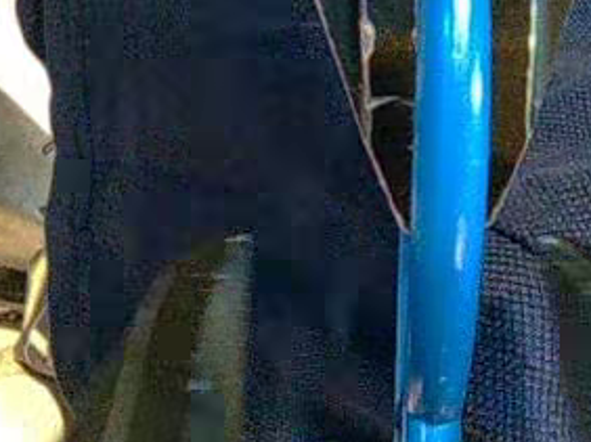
Camera-to-spot at 248,47 range? (in inches)
Close to 8.5 inches.
Give the depth of the spot at 409,365 relative to the camera. (in inches)
Estimated at 4.3 inches.
Tell me the distance between the spot at 449,38 and the spot at 248,47. (in inches)
About 5.4 inches, straight-line.
How far into the scene is the spot at 120,72, counting from the camera? (in inches)
That's 9.3 inches.
From the camera, how far is the spot at 401,63? (in inches)
Depth: 4.1 inches.
Let me know the depth of the spot at 246,195. (in inches)
It's roughly 8.1 inches from the lens.
